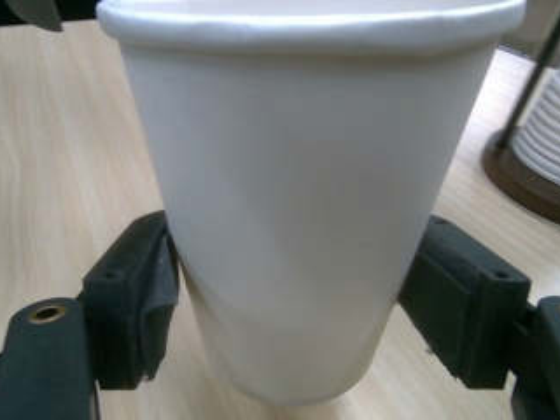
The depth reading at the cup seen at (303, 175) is 5.0 cm.
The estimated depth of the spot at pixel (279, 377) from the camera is 8.2 cm.
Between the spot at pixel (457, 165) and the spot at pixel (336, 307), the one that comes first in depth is the spot at pixel (336, 307).
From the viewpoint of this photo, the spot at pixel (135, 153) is 23.3 cm away.
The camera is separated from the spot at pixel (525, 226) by 21.9 cm.
